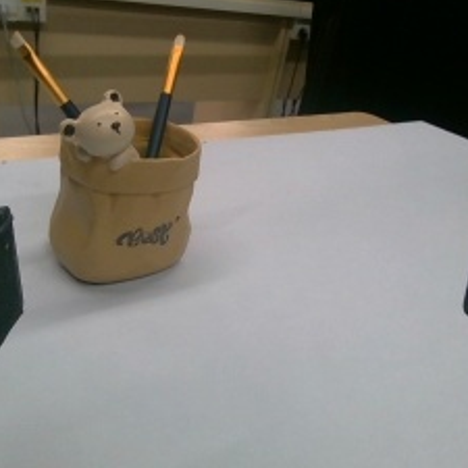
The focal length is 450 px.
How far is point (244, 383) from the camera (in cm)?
21.4
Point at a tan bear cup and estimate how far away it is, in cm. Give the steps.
Location: (119, 227)
Edge pixels: (58, 193), (188, 210)
Apparent size = √((188 − 58)² + (210 − 193)²) = 131 px
Real size ≈ 7.3 cm
Distance = focal length × real size ÷ apparent size = 450 × 7.3 ÷ 131 = 25.1 cm
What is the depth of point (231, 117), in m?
2.095
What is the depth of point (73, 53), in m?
1.525
